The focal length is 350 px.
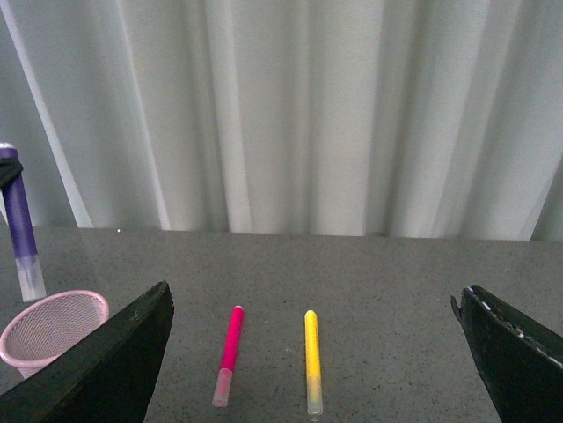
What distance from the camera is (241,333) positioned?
0.445m

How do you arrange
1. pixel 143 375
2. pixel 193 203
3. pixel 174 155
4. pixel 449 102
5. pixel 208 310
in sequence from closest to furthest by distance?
pixel 143 375
pixel 208 310
pixel 449 102
pixel 174 155
pixel 193 203

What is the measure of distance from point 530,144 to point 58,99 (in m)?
0.739

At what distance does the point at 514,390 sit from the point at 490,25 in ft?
1.757

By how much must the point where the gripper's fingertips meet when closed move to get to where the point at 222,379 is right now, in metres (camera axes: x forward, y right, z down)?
(0.281, -0.073, 0.156)

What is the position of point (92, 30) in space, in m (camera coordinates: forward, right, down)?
(0.526, -0.286, -0.281)

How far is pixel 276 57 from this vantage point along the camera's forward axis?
50.4 cm

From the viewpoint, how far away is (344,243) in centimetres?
62.3

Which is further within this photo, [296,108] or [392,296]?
[296,108]

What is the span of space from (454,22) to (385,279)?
37.3cm

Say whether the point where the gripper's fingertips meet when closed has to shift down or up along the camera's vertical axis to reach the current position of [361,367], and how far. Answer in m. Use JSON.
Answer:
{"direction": "down", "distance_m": 0.152}

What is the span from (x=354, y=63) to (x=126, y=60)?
0.323 metres

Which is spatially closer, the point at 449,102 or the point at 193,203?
the point at 449,102

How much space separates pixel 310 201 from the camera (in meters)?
0.651

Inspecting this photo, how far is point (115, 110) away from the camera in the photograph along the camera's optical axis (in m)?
0.600

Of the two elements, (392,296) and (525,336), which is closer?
(525,336)

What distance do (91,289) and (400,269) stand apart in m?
0.477

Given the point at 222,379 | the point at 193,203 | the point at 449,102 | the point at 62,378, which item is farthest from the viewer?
the point at 193,203

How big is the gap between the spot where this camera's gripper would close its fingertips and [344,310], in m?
0.401

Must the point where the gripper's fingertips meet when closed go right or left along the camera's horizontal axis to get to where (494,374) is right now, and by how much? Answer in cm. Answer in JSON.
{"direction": "right", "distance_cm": 4.4}

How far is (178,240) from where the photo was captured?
0.634m

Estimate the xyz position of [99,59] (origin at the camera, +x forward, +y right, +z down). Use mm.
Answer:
(550, -288, -248)

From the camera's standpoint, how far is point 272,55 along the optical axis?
50.0 centimetres

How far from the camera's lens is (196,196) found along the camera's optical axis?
64.5cm

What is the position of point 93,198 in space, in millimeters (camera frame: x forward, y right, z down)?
(641, -346, -31)

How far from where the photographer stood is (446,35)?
0.484 m

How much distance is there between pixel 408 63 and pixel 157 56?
37.2cm
